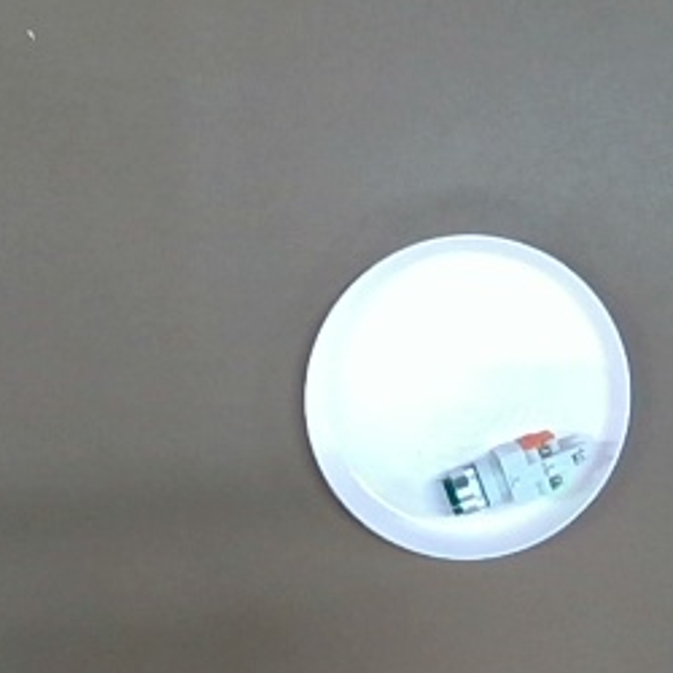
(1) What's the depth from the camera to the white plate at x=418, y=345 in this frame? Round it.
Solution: ~60 centimetres
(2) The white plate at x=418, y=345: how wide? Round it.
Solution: ~18 centimetres
